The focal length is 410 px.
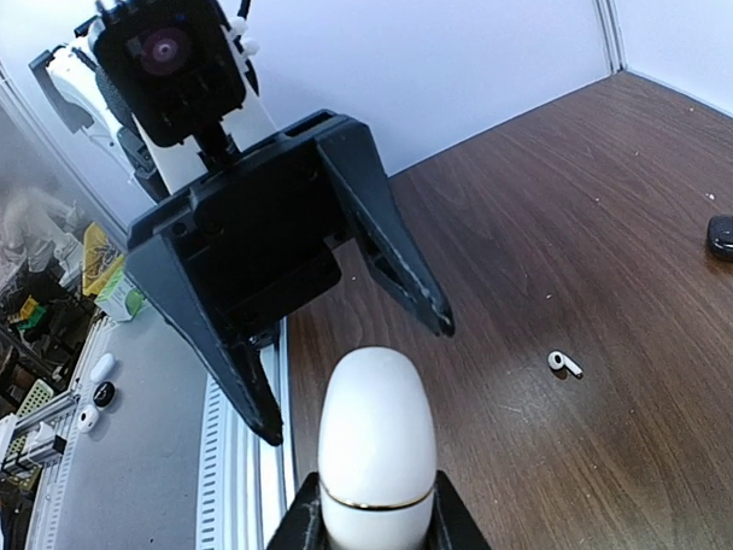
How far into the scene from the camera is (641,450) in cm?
23.3

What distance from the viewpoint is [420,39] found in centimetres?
58.2

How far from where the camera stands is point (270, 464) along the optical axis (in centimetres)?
37.3

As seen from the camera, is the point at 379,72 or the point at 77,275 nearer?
the point at 379,72

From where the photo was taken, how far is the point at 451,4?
55.1 cm

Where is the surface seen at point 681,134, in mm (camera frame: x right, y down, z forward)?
(431, -192, 421)

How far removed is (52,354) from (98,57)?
356.7cm

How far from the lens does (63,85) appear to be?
0.287 meters

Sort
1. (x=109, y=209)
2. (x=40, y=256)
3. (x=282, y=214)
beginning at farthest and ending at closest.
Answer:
(x=40, y=256) > (x=109, y=209) > (x=282, y=214)

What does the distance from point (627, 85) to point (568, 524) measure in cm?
67.8

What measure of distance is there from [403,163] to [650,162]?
0.420 metres

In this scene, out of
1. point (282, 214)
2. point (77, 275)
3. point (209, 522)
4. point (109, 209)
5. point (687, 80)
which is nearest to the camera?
point (282, 214)

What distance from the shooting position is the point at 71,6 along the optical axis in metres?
0.427

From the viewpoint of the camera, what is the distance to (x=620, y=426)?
0.255m

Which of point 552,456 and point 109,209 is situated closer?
point 552,456

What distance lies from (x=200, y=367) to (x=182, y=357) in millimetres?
60

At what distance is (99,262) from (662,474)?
44.42 inches

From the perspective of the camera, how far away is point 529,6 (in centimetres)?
56.4

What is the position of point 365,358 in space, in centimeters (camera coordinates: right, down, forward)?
(0.0, 1.9, 8.9)

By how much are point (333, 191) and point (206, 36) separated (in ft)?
0.262

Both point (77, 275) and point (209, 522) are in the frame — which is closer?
point (209, 522)

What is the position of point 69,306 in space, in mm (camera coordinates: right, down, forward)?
(-2432, 263, 2733)

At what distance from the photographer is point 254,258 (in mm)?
167
